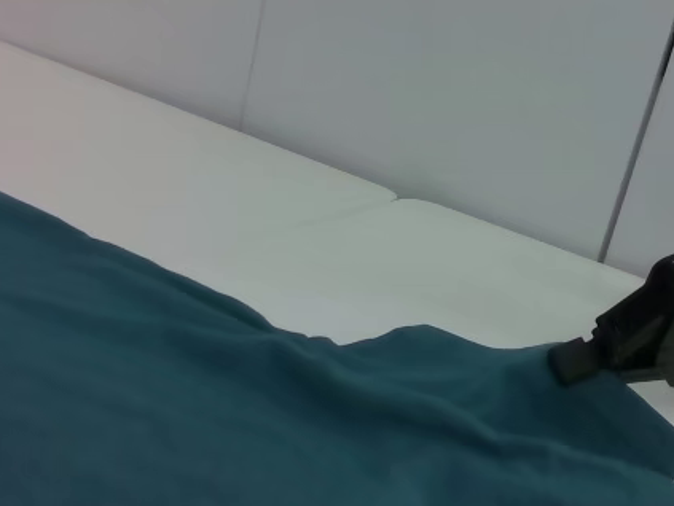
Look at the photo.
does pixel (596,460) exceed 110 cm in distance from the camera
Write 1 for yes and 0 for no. 0
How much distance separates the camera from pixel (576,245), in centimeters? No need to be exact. 84 cm
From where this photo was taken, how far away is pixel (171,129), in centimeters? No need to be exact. 92 cm
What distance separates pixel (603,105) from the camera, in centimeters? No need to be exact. 81 cm
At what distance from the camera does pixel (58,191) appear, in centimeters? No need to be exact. 67 cm
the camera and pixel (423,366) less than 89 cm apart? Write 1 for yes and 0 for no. 1
